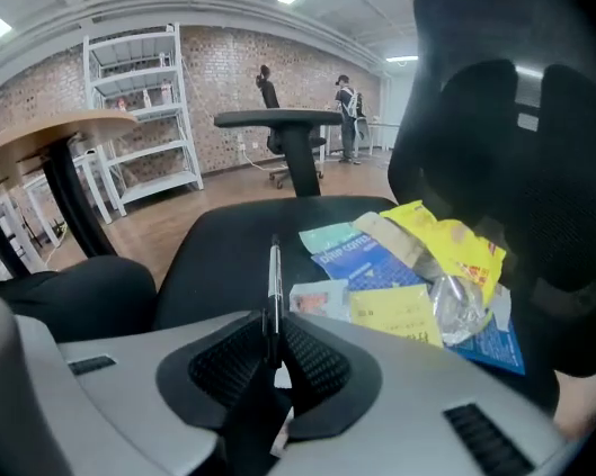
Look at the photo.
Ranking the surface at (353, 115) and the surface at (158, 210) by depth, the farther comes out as the surface at (353, 115).
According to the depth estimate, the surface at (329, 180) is 6.1 feet from the camera.
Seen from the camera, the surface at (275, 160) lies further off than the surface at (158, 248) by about 6.2 feet.
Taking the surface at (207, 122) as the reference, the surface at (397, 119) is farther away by 6.4 feet.
